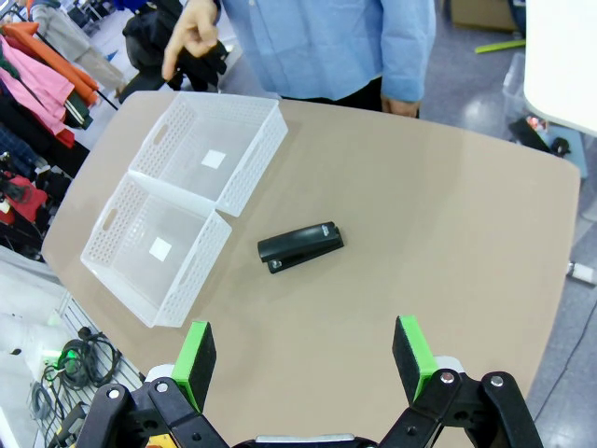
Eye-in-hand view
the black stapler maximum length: 11 centimeters
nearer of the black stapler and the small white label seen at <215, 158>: the black stapler
